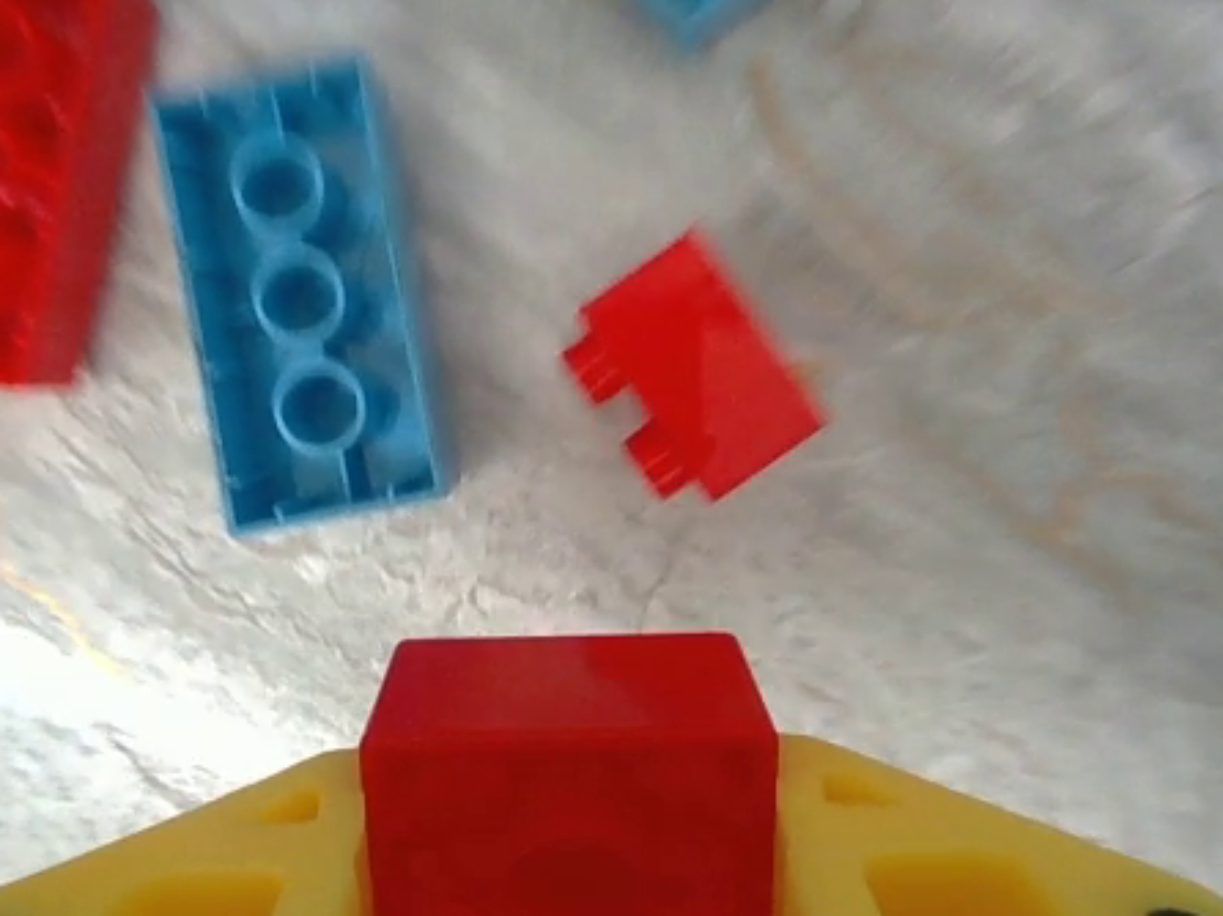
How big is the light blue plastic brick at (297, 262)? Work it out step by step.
Physical size ≈ 6.2 cm
Edge pixels: (264, 80), (344, 514)
Apparent size = √((344 - 264)² + (514 - 80)²) = 441 px
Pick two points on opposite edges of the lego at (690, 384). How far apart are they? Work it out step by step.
Physical size ≈ 3.1 cm
Edge pixels: (620, 283), (753, 475)
Apparent size = √((753 - 620)² + (475 - 283)²) = 234 px
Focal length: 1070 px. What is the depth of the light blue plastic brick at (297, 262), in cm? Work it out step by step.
Depth = focal length · physical size / apparent size = 1070 · 6.2 / 441 = 15.0 cm
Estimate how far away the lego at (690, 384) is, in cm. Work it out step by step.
Depth = focal length · physical size / apparent size = 1070 · 3.1 / 234 = 14.2 cm
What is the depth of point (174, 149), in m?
0.151
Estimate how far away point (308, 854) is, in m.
0.072
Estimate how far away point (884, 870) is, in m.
0.070
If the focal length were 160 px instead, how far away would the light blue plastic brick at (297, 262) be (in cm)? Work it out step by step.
Depth = focal length · physical size / apparent size = 160 · 6.2 / 441 = 2.2 cm
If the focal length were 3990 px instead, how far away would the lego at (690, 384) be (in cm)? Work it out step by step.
Depth = focal length · physical size / apparent size = 3990 · 3.1 / 234 = 52.9 cm
